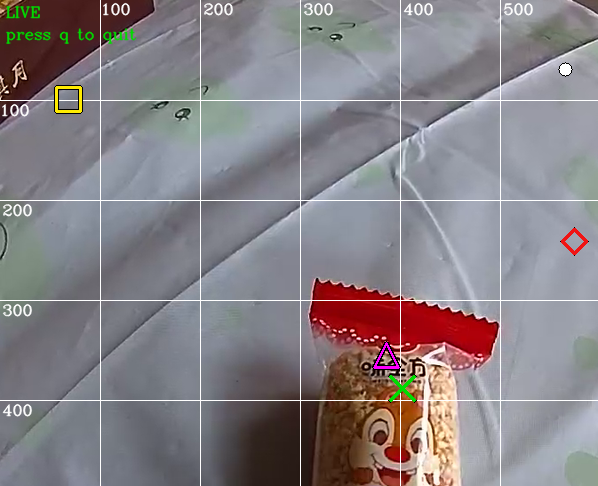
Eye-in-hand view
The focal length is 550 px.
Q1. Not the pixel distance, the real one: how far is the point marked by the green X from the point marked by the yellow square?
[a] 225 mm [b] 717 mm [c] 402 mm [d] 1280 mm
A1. a

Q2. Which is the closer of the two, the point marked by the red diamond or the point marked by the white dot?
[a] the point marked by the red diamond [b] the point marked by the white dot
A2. a

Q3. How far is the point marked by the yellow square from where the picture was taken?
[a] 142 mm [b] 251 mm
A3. b

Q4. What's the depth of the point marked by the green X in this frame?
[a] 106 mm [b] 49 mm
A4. a

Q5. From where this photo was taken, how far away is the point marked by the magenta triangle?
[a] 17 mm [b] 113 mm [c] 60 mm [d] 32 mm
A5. b

